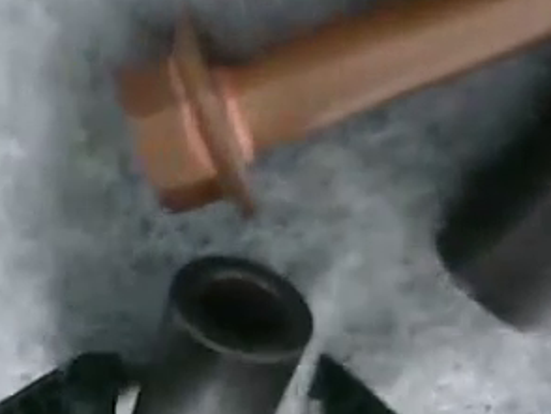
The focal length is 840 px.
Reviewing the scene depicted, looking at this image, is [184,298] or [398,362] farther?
[398,362]

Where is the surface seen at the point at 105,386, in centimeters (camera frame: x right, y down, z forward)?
(-2.2, 2.4, 10.9)

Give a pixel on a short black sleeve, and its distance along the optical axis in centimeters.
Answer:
(212, 394), 9.9 centimeters

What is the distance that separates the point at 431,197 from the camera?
108 mm

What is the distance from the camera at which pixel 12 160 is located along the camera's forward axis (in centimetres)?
9.6

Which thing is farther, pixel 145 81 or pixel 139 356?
pixel 139 356

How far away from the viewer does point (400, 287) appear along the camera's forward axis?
116 mm

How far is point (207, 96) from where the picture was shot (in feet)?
0.254

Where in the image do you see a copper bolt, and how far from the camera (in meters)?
[405, 38], 0.083 meters

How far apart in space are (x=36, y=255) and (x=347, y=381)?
0.047 meters

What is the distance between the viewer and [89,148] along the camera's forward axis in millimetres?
97

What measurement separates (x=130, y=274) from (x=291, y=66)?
0.039 m

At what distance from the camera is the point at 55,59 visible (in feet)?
0.295

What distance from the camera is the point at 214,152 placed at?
3.16 inches

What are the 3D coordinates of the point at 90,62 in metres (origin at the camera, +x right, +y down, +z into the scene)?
(-0.020, -0.016, 0.091)

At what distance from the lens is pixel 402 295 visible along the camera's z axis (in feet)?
0.383

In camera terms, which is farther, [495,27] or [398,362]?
[398,362]
